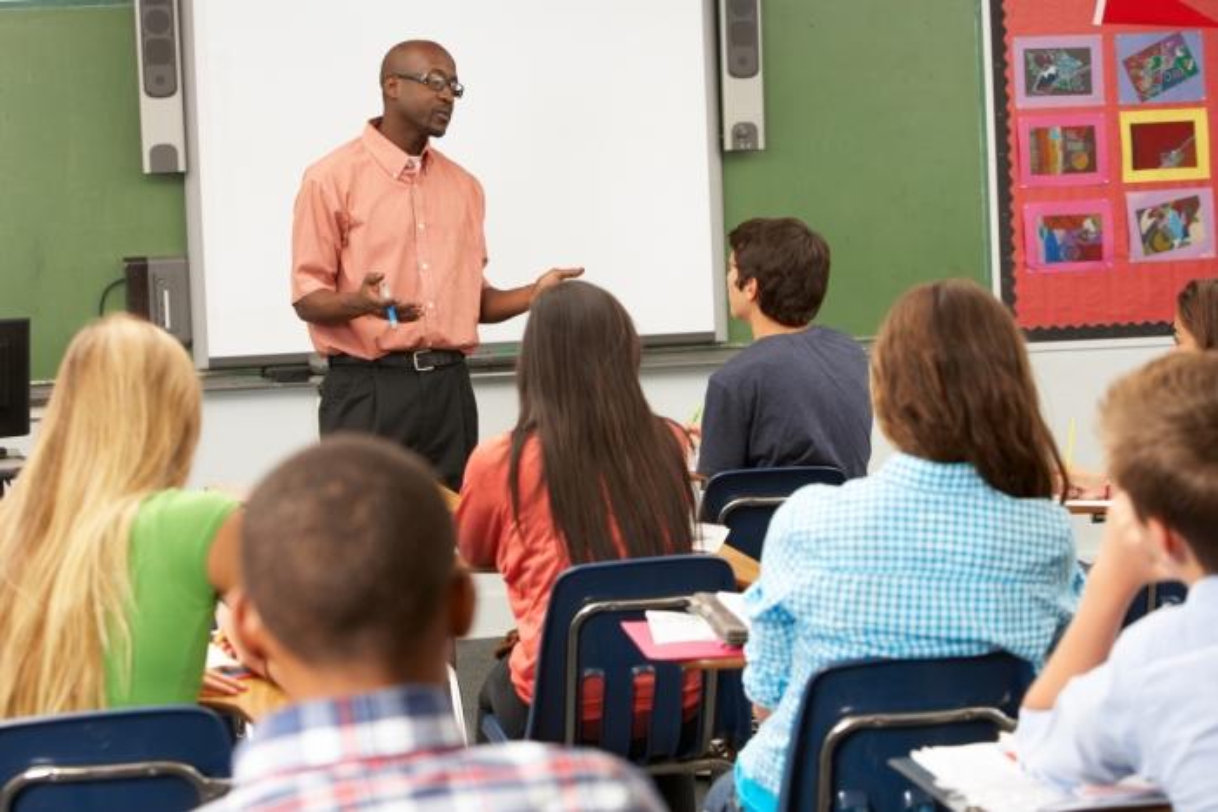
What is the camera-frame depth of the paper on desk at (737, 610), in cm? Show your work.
Edge pixels: (718, 592), (750, 626)
True size parallel to the image plane ≈ 7.1 cm
Apparent size = √((750 − 718)² + (626 − 592)²) = 47 px
Focal length ≈ 1940 px
Depth = focal length × true size ÷ apparent size = 1940 × 7.1 ÷ 47 = 293.1 cm
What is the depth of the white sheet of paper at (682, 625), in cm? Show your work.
Edge pixels: (645, 613), (719, 640)
True size parallel to the image plane ≈ 12.2 cm
Apparent size = √((719 − 645)² + (640 − 613)²) = 79 px
Depth = focal length × true size ÷ apparent size = 1940 × 12.2 ÷ 79 = 299.6 cm
